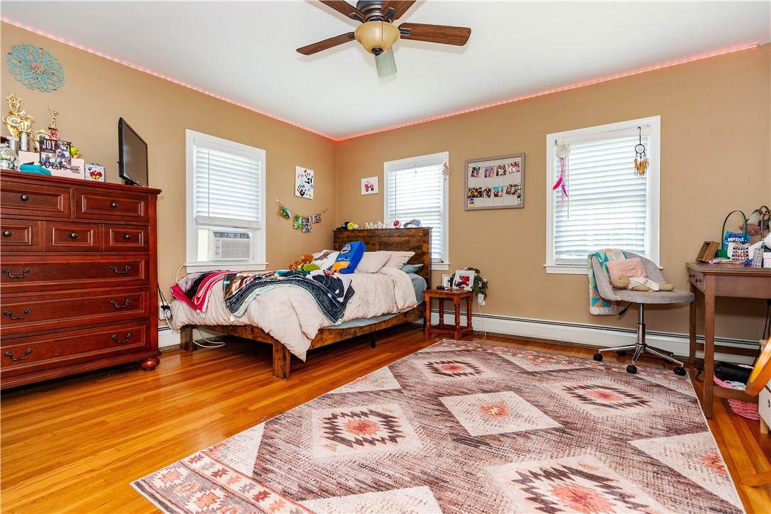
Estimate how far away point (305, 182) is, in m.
4.447
